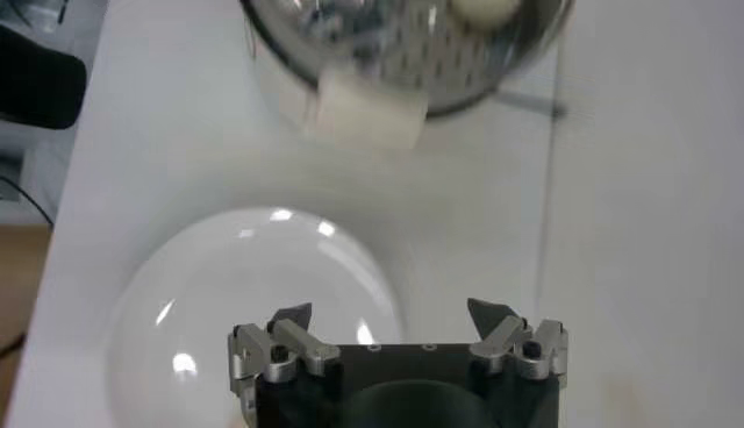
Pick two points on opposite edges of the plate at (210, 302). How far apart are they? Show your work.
True size ≈ 29.3 cm
Edges: (111, 377), (364, 248)
Size in pixels = √((364 − 111)² + (377 − 248)²) = 284 px
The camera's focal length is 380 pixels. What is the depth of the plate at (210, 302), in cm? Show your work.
Distance = focal length × true size ÷ size in pixels = 380 × 29.3 ÷ 284 = 39.2 cm
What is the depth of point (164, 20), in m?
0.438
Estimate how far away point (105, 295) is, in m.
0.400
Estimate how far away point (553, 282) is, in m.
0.515
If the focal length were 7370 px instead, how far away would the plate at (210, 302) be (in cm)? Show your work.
Distance = focal length × true size ÷ size in pixels = 7370 × 29.3 ÷ 284 = 760.4 cm
